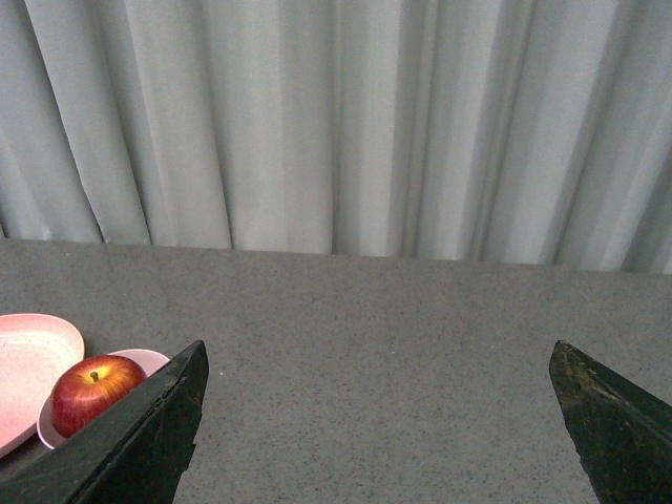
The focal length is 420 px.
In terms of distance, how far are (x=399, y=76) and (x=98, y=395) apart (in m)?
0.515

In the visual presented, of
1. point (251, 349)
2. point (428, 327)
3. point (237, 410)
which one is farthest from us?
point (428, 327)

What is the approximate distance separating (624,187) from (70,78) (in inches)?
32.11

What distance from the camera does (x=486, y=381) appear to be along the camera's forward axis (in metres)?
0.470

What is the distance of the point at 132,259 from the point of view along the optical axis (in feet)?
2.285

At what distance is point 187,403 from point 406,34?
57.8 centimetres

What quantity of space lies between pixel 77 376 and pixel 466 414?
0.373 metres

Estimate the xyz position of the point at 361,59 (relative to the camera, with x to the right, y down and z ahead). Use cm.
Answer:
(3.5, -27.5, 57.9)

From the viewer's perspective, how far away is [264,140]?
630mm

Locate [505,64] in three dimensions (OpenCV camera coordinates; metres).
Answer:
(0.233, -0.266, 0.572)

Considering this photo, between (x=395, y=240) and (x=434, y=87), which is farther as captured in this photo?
(x=395, y=240)

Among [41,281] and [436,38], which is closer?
[436,38]

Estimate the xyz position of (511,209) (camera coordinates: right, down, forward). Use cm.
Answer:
(29.1, -7.9, 69.2)

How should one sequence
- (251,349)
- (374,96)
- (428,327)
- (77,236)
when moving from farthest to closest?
1. (77,236)
2. (374,96)
3. (428,327)
4. (251,349)

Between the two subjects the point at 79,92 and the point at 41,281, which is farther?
the point at 41,281

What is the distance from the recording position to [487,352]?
0.512 metres

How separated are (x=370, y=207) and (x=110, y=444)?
25.17 inches

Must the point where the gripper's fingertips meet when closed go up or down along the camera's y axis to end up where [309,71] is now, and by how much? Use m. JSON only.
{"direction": "up", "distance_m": 0.277}

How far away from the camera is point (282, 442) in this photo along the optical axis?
40.3 centimetres

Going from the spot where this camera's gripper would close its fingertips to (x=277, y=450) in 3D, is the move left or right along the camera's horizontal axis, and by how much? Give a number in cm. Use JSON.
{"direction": "left", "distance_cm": 6.4}

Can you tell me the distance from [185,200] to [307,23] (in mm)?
326

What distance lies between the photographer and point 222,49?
579 mm

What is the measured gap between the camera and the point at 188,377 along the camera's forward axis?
0.086 meters

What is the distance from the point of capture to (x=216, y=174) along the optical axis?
665 millimetres

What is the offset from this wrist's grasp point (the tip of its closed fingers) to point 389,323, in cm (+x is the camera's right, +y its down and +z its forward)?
(6.2, 6.6, 45.5)

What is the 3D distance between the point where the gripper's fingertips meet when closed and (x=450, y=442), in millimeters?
356

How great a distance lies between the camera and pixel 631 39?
555 millimetres
